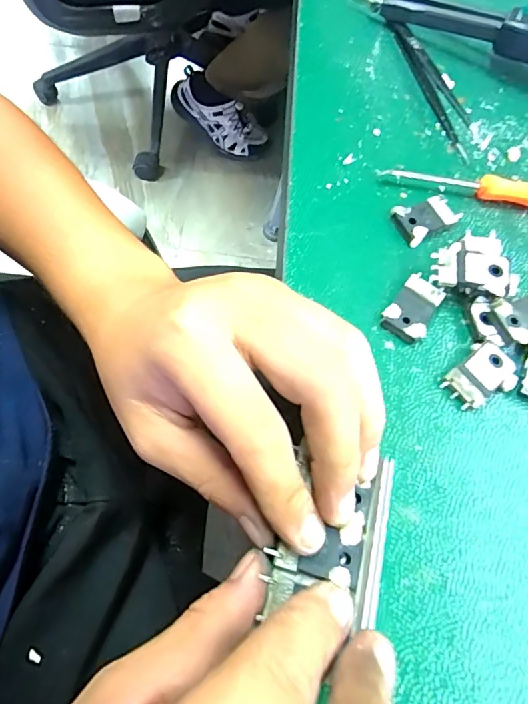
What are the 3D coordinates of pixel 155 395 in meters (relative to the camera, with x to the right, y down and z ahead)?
(-0.041, 0.015, 0.173)

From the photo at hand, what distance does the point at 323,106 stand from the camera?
0.253 m

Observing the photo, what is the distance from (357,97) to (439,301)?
0.125 meters

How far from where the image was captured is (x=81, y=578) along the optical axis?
0.339 meters

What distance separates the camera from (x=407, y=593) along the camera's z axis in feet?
0.602

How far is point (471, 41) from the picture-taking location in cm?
27.7

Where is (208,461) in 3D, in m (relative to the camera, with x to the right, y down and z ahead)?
(-0.021, 0.038, 0.174)

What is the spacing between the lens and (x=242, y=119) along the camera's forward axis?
110.1 cm

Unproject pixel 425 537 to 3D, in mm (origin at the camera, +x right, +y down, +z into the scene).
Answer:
(56, 65, 191)

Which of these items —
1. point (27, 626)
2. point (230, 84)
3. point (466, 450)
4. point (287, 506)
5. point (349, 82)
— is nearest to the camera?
point (287, 506)

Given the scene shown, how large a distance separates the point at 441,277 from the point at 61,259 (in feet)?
0.590

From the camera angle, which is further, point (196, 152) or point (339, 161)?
point (196, 152)

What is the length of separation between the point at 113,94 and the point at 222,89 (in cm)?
37.5

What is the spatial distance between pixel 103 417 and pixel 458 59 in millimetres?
342

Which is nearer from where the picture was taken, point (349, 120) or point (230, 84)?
point (349, 120)

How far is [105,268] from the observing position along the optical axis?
0.221m

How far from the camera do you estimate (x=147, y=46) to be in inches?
38.20

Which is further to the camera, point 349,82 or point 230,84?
point 230,84

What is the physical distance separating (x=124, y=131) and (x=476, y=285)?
1.210 meters

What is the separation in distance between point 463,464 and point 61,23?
0.914m

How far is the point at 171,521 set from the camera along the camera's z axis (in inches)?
14.38

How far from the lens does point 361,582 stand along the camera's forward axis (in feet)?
0.547

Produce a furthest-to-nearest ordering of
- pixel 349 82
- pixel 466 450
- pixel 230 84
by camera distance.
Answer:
pixel 230 84
pixel 349 82
pixel 466 450
